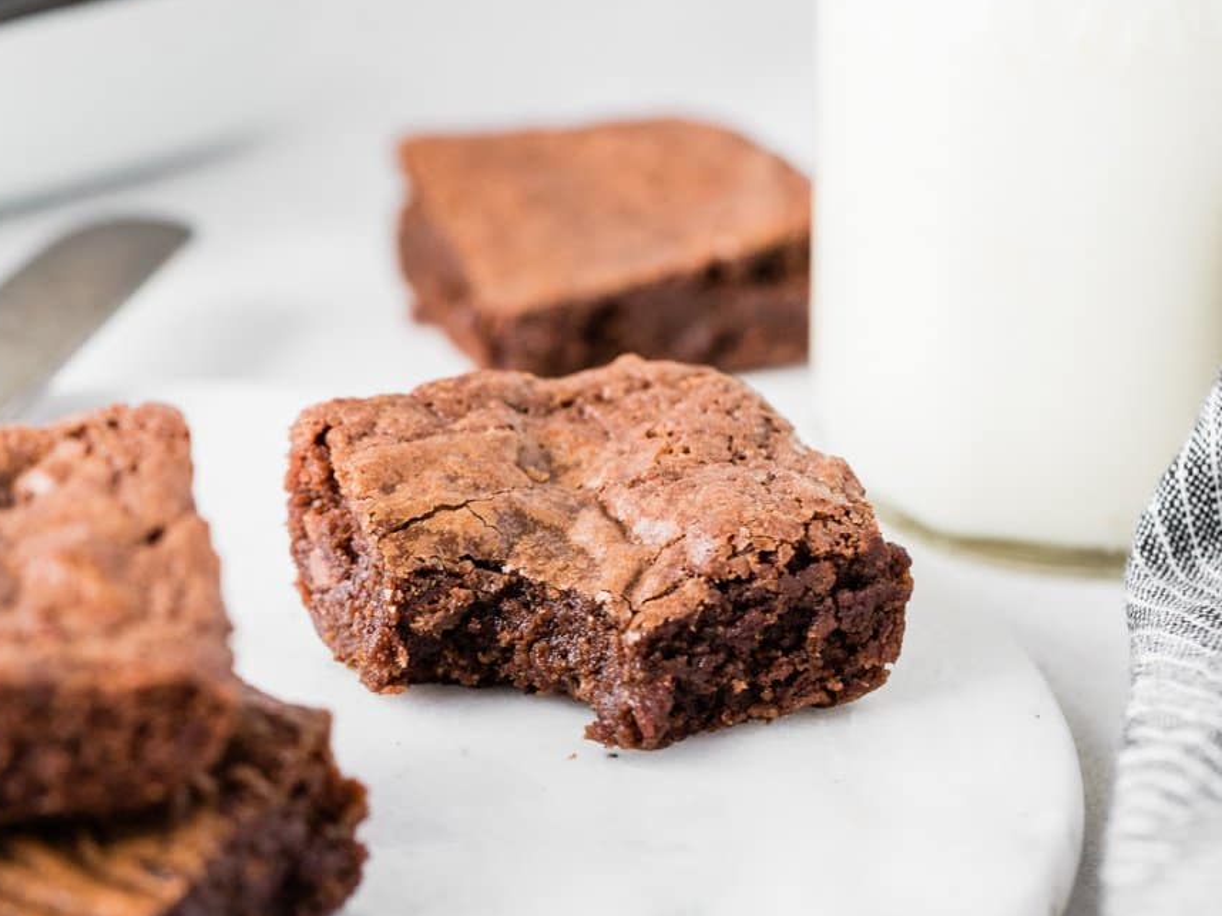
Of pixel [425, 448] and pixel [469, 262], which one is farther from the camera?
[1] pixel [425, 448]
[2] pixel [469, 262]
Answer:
[2]
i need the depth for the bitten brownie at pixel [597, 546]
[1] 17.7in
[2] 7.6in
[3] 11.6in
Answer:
[1]
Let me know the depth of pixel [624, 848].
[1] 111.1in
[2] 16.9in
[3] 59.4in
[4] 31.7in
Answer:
[2]
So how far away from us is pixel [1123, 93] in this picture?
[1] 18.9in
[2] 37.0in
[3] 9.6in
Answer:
[1]
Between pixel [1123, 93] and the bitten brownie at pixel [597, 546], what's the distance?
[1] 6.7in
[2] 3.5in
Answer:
[2]
